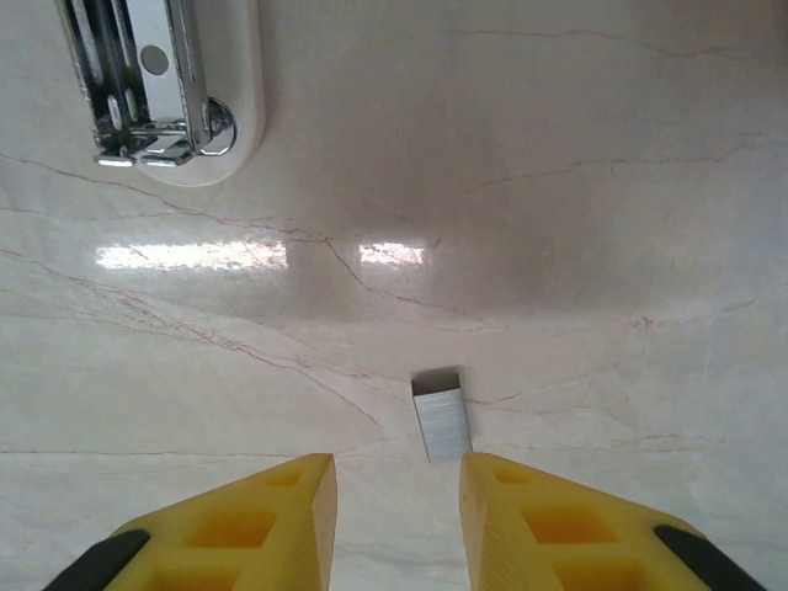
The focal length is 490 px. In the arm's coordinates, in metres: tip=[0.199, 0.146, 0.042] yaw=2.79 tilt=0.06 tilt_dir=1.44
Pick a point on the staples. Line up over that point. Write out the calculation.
Staples: at (440, 420)
Where the gripper would land: (392, 366)
Error right in the picture ≈ 0.013 m
Error up in the picture ≈ -0.017 m
Picture right, in the arm's axes = (cos(yaw), sin(yaw)) = (cos(2.79), sin(2.79)) = (-0.939, 0.344)
Picture up, in the arm's axes = (-sin(yaw), cos(yaw)) = (-0.344, -0.939)
Move = error right * picture right + error up * picture up = 0.013 * (-0.939, 0.344) + (-0.017) * (-0.344, -0.939) = (-0.006, 0.020) m
New position = tip + move = (0.199, 0.146) + (-0.006, 0.020) = (0.193, 0.166) m
Distance to move = sqrt((-0.006)^2 + 0.020^2) = 0.021 m
Lined up already (within 0.02 m)? 0.021 >= 0.02, so no
